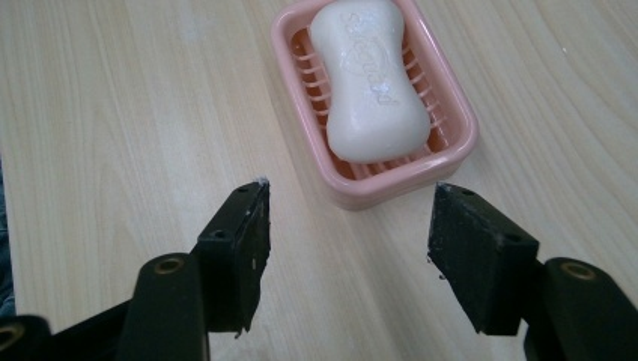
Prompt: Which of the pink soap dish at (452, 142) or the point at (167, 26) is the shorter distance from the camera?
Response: pink soap dish at (452, 142)

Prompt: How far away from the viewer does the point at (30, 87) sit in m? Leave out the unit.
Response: 0.231

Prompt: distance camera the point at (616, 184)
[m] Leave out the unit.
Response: 0.182

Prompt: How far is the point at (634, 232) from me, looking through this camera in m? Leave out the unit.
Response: 0.175

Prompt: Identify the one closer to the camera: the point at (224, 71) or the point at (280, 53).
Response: point at (280, 53)

